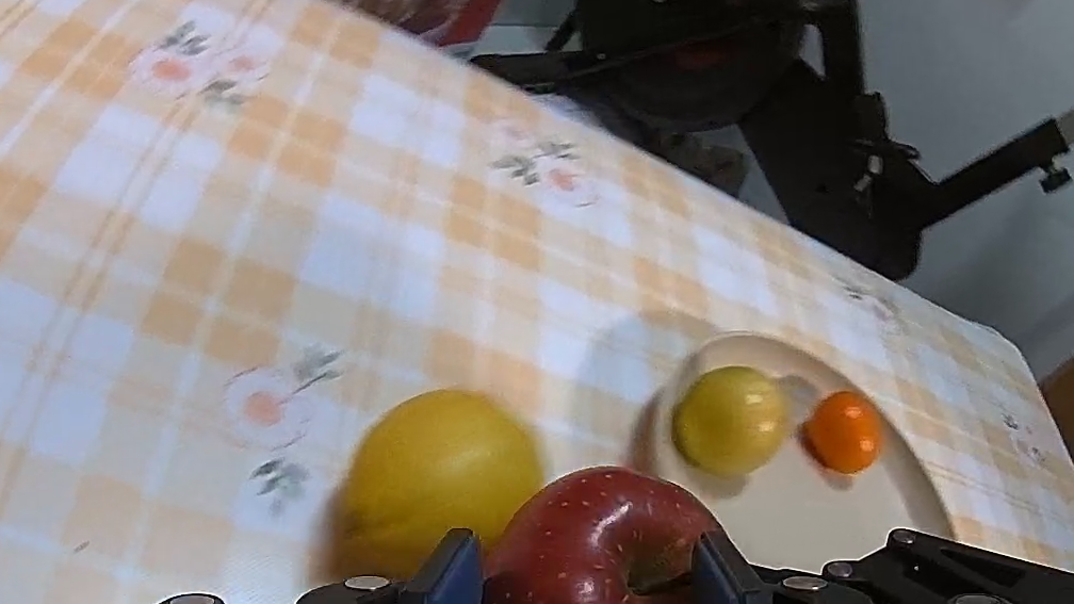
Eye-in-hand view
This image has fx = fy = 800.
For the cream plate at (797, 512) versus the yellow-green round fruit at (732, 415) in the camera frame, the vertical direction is down.
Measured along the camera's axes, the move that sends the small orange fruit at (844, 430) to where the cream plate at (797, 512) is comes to 0.028 m left, 0.037 m down and 0.018 m back.
